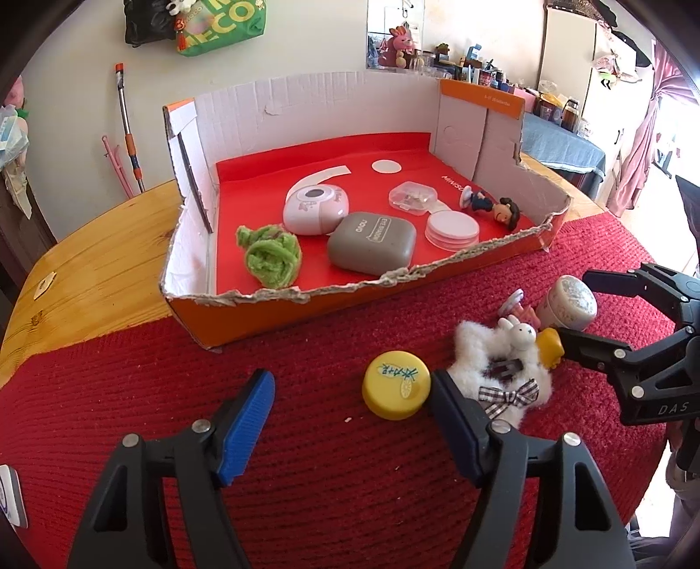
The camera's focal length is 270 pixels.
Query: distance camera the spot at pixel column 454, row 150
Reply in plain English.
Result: The spot at pixel column 454, row 150 sits about 10.4 in away.
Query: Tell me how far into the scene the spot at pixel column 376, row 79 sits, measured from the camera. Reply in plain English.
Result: The spot at pixel column 376, row 79 sits about 8.6 in away.
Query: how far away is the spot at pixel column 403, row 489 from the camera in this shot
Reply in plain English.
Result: 3.6 in from the camera.
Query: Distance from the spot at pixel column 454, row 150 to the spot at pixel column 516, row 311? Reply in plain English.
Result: Somewhere around 9.1 in.
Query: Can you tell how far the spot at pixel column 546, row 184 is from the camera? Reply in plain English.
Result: Maybe 6.7 in.
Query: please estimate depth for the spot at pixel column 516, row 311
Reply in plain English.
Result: About 5.2 in from the camera.
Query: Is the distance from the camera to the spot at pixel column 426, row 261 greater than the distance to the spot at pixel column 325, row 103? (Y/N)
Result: N.
